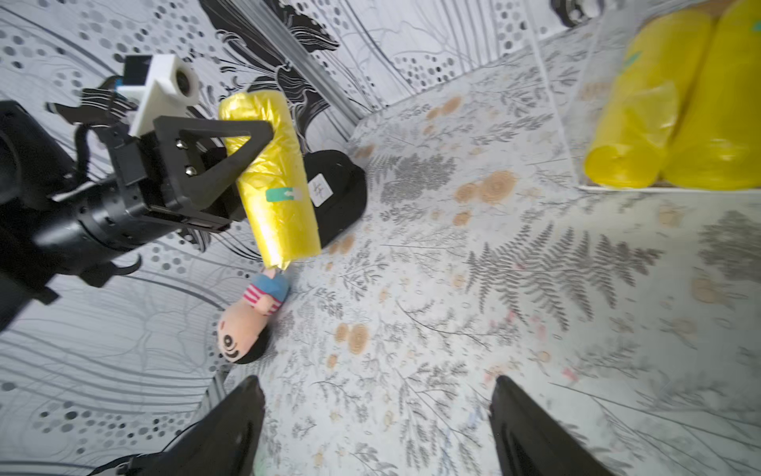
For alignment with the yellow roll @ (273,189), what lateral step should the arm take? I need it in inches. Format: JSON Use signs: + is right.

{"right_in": -3.2}

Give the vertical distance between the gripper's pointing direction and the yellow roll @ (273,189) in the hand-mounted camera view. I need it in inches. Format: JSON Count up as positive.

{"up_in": 1.1}

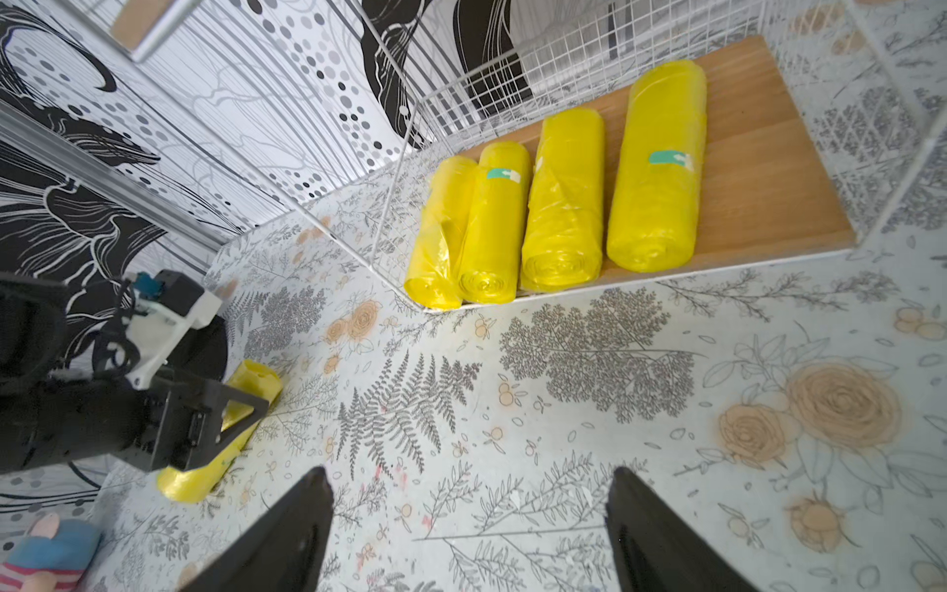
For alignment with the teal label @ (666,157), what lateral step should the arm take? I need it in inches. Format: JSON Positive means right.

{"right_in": 4.7}

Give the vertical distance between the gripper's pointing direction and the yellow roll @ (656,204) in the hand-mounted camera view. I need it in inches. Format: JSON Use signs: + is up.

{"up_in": 1.8}

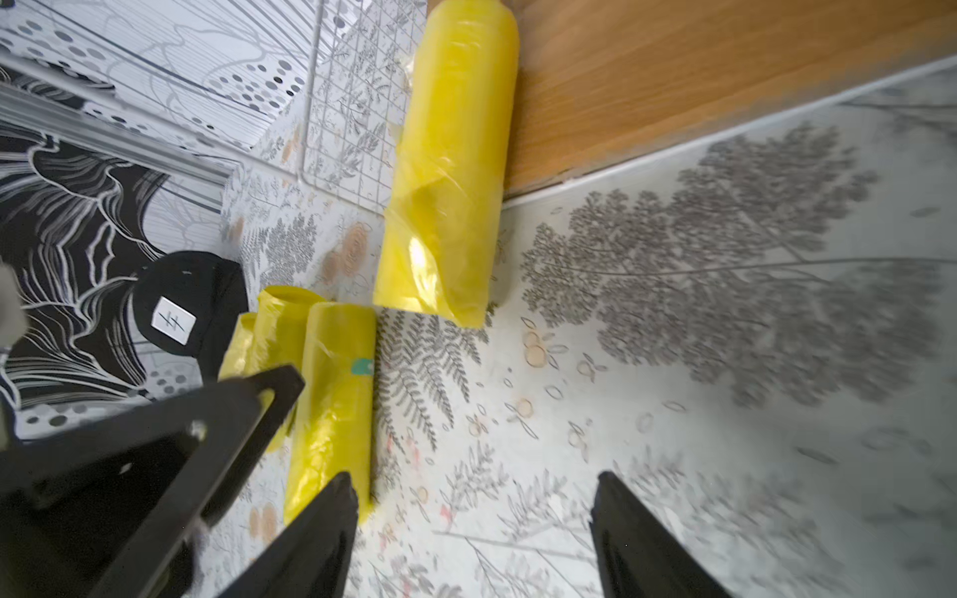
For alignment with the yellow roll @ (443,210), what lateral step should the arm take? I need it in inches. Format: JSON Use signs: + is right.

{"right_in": -0.6}

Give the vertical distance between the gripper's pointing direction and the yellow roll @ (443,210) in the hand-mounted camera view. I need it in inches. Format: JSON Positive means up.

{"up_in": 2.2}

